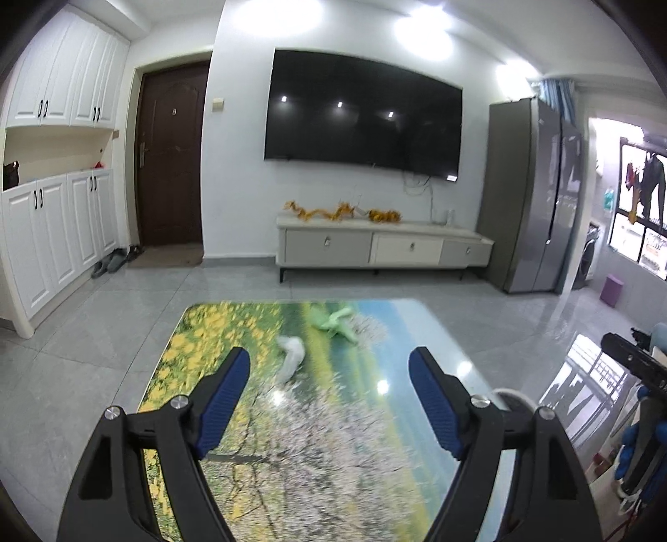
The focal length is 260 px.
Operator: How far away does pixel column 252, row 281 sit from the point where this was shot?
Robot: The depth is 1.725 m.
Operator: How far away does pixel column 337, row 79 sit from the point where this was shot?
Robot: The depth is 1.396 m.
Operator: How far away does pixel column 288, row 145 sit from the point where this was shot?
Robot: The depth is 1.561 m.
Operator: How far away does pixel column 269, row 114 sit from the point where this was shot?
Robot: The depth is 1.432 m.
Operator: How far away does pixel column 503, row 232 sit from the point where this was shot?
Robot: The depth is 1.808 m.
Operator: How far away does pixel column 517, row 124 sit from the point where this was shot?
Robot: The depth is 1.395 m.
